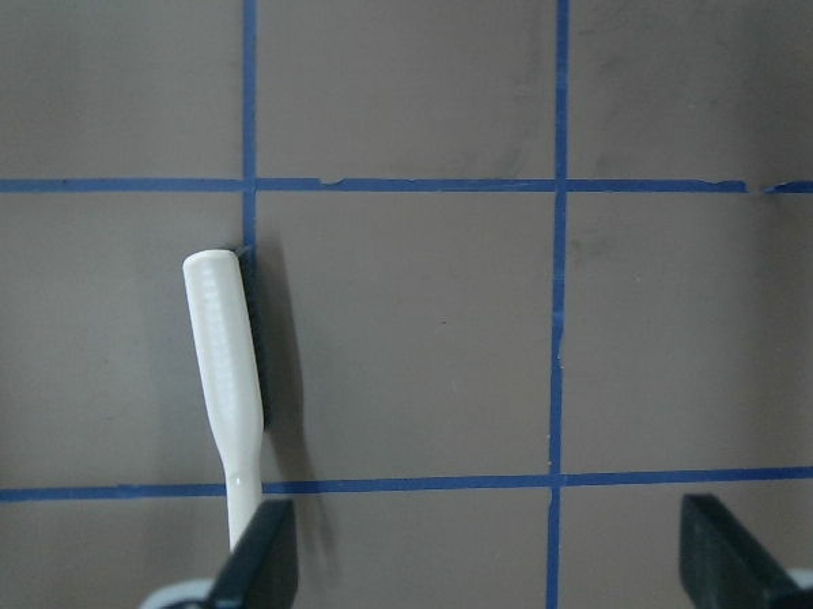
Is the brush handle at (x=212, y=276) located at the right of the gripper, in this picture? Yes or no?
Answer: No
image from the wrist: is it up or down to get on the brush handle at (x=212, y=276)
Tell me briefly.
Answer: Shift up.
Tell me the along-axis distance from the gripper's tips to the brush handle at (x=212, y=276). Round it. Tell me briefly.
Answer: It's 28 centimetres.
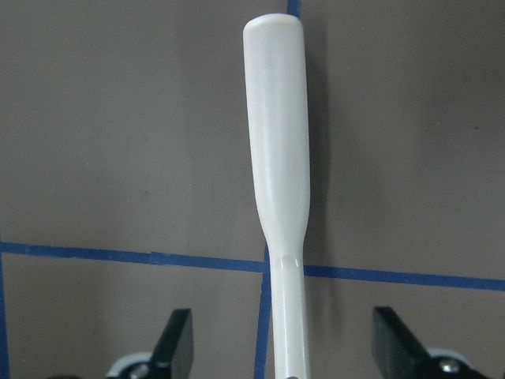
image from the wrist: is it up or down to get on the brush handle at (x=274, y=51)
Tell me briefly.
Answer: Shift up.
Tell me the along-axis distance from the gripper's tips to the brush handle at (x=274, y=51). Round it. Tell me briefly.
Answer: It's 8 centimetres.
